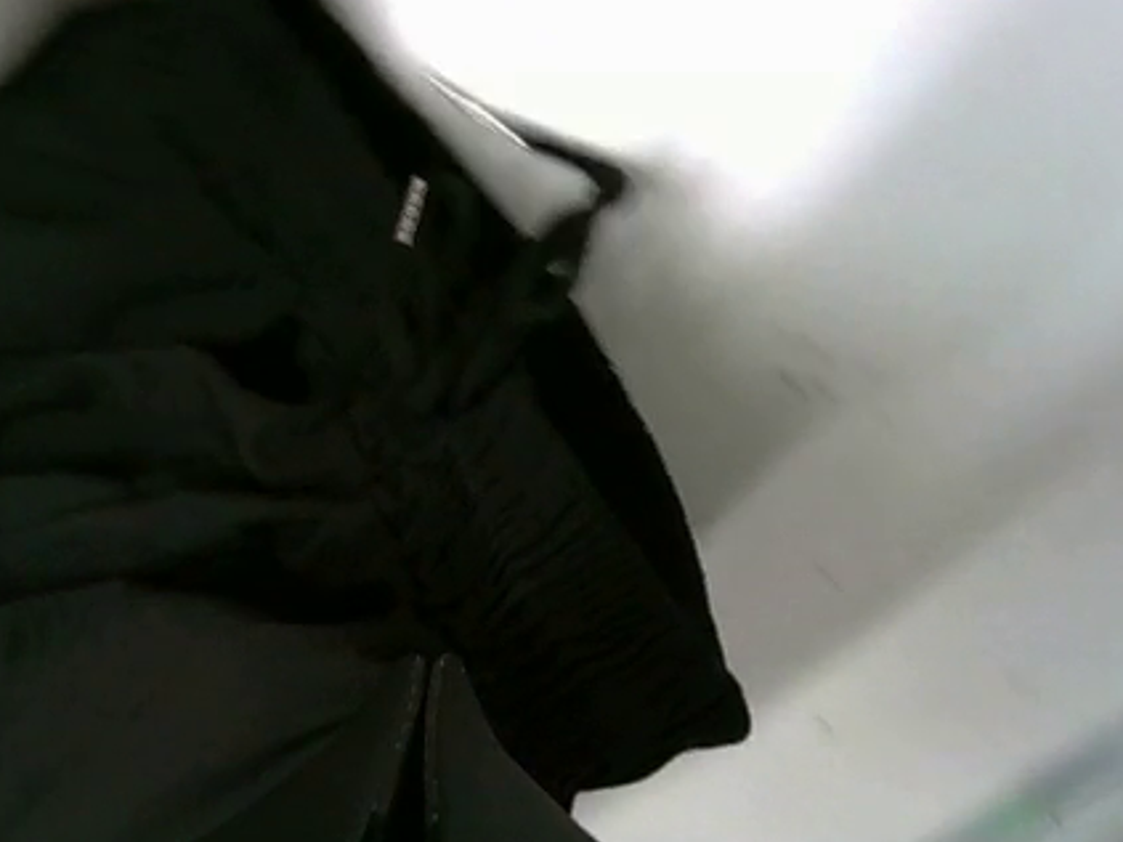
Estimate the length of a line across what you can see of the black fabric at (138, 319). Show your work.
Actual size ≈ 23.7 cm
Edge pixels: (106, 1), (189, 812)
Apparent size = √((189 - 106)² + (812 - 1)²) = 815 px
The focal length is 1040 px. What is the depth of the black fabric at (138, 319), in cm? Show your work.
Distance = focal length · actual size / apparent size = 1040 · 23.7 / 815 = 30.2 cm
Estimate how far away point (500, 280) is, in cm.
28.0
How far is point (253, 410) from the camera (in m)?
0.298
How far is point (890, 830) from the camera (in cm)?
32.2
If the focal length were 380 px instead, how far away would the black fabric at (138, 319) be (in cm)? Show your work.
Distance = focal length · actual size / apparent size = 380 · 23.7 / 815 = 11.1 cm
